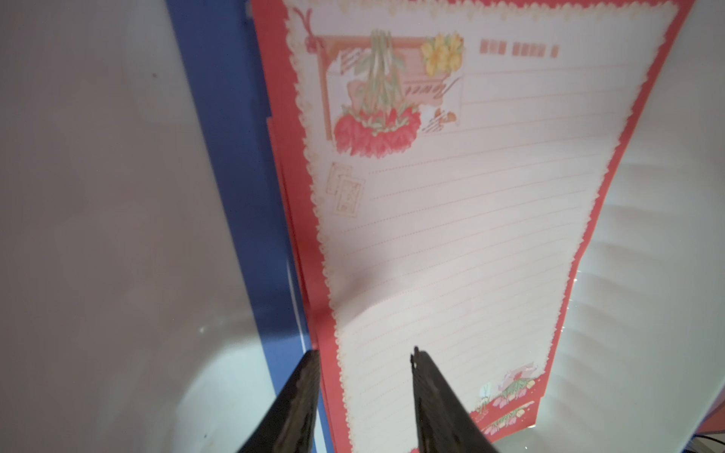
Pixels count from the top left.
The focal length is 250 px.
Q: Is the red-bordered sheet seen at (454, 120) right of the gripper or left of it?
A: Right.
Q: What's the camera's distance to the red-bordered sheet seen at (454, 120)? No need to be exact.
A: About 10 cm.
